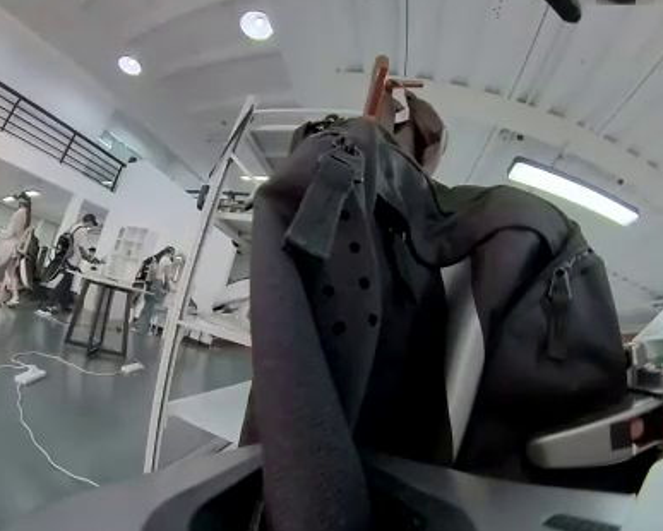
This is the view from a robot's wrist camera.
From where the picture was taken, point (257, 274) is about 4 inches away.
The depth of the thin shoulder strap at (319, 434) is 3 inches.
The camera sees point (156, 482) at a depth of 2 inches.
